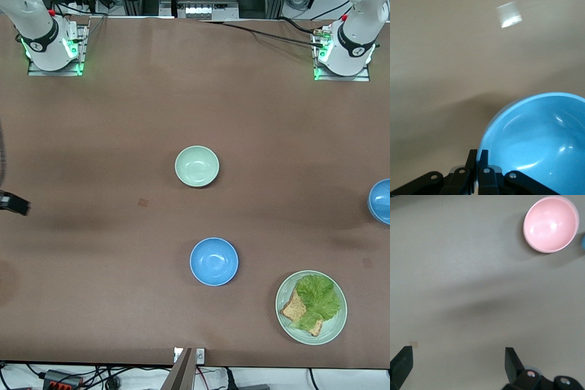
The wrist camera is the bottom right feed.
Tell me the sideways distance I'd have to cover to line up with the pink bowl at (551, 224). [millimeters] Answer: 238 mm to the right.
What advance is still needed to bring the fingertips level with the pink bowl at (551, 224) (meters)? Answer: 0.296 m.
